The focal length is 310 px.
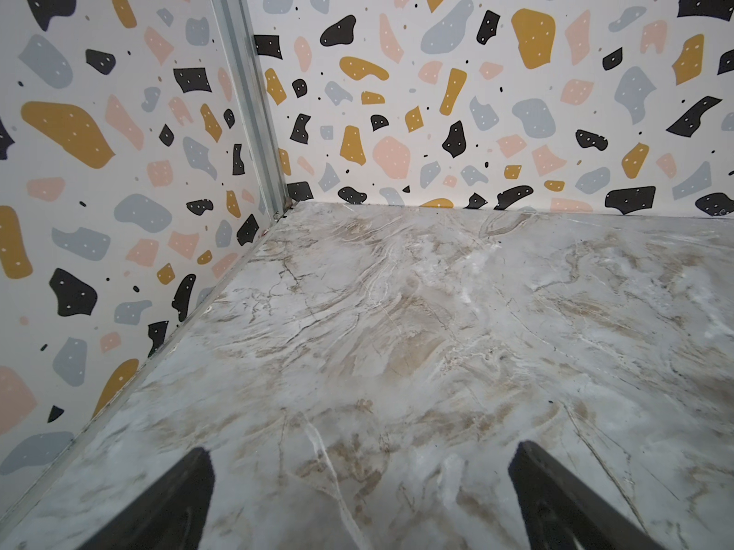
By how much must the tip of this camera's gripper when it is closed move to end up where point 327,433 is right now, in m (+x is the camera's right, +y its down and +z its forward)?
(-0.025, 0.049, 0.118)

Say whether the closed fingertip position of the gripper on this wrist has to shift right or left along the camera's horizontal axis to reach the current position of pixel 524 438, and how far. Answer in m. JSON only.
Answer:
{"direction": "right", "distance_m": 0.105}

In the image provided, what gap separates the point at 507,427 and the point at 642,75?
0.415 meters

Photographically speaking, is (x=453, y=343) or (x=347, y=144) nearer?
(x=453, y=343)

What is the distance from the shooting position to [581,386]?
0.225m

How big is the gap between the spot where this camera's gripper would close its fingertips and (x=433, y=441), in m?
0.129

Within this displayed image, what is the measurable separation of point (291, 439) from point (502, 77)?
445mm

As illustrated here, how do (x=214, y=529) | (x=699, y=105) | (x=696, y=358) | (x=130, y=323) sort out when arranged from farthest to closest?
(x=699, y=105) > (x=130, y=323) > (x=696, y=358) > (x=214, y=529)

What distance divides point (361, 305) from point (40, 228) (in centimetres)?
27.0

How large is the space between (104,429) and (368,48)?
469 mm

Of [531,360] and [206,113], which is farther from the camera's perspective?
[206,113]

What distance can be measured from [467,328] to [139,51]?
404 mm

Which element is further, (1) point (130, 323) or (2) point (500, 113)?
(2) point (500, 113)

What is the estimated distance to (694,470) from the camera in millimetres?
178

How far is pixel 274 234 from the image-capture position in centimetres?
43.5

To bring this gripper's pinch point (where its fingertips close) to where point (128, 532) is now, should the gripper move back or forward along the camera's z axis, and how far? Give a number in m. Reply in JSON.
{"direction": "back", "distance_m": 0.032}

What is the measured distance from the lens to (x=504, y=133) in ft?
1.413

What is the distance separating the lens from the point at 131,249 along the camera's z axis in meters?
0.313

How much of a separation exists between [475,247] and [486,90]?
0.196 m

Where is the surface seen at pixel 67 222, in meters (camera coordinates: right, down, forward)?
(-0.254, -0.041, 0.258)

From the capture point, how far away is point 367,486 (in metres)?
0.183

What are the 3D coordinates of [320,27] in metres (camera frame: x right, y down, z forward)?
(-0.060, -0.298, 0.409)

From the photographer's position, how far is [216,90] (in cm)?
41.1

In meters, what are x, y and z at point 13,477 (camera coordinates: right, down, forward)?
(-0.274, 0.146, 0.226)

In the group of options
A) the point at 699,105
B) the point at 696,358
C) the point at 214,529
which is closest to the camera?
the point at 214,529

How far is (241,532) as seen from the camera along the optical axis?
16.9 centimetres

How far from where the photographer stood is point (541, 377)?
9.16 inches
